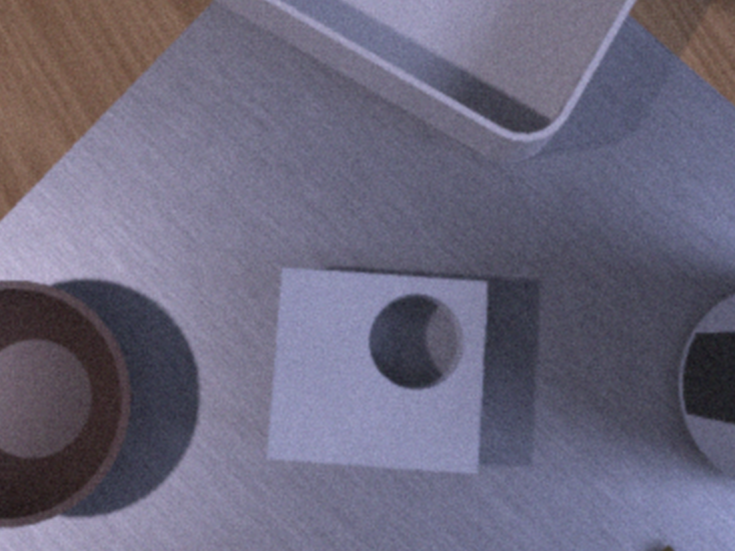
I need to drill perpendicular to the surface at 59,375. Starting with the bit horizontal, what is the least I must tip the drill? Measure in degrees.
90 deg
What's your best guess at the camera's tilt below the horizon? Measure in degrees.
86 deg
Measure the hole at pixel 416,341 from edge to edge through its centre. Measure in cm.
3.2 cm
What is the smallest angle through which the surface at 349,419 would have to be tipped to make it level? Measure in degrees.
0 deg
